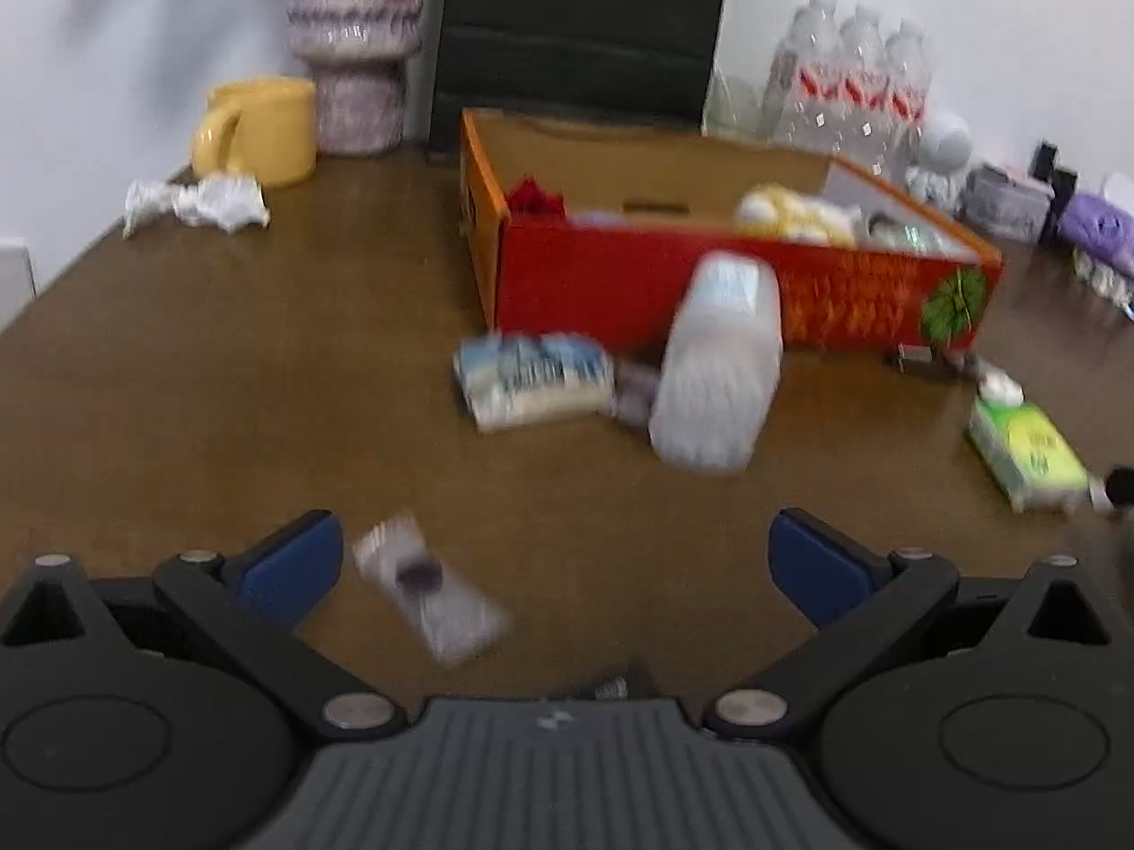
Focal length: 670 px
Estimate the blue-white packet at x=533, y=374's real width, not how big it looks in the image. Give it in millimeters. I'd estimate 37 mm.
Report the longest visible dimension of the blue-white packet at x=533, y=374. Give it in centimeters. 6.8 cm, roughly.
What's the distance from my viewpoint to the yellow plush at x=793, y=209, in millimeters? 417 mm, roughly.
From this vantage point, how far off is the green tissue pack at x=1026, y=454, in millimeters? Its depth is about 267 mm.
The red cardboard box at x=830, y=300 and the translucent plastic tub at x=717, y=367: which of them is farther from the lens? The red cardboard box is further.
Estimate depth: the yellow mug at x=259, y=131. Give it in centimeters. The yellow mug at x=259, y=131 sits about 47.2 cm away.
